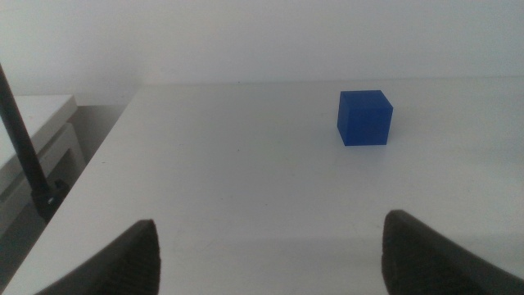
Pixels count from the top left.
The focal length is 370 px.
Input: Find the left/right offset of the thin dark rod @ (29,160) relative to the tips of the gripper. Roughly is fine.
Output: left 282 mm
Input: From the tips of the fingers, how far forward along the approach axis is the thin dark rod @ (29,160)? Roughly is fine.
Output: about 314 mm
